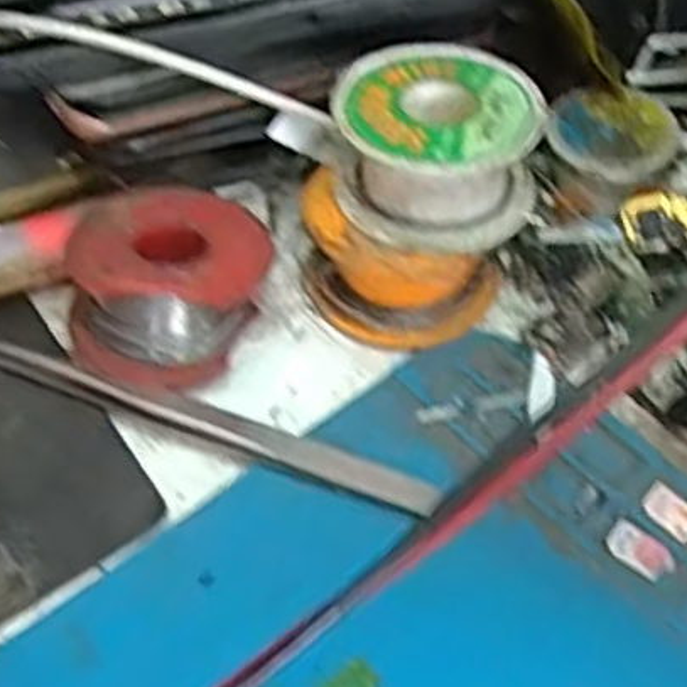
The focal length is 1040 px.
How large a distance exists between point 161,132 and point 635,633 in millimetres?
180

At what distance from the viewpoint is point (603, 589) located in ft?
0.78

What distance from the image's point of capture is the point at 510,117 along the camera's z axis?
258 millimetres

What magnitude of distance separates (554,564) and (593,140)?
0.425 ft

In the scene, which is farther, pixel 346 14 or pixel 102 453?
pixel 346 14

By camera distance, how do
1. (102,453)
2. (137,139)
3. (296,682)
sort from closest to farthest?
(296,682)
(102,453)
(137,139)

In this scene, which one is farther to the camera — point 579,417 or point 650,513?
point 650,513

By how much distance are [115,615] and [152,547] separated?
17 mm

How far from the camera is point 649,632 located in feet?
0.76

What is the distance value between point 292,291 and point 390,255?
0.04m

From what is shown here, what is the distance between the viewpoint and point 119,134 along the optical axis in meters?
0.29

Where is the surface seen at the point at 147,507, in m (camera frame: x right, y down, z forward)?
(-0.046, 0.038, 0.253)

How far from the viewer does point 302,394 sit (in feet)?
0.91

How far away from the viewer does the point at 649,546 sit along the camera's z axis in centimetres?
24.4

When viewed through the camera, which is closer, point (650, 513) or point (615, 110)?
point (650, 513)

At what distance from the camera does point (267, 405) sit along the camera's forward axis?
0.27m

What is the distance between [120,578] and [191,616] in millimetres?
19

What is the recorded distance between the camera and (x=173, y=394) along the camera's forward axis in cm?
27.6

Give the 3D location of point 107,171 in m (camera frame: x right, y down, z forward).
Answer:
(-0.070, -0.052, 0.310)

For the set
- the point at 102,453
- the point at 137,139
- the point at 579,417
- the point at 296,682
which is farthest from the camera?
the point at 137,139

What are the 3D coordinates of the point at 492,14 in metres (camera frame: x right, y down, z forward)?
(0.047, -0.105, 0.322)

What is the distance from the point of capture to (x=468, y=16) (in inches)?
12.57

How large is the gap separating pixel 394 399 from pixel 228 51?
0.11m
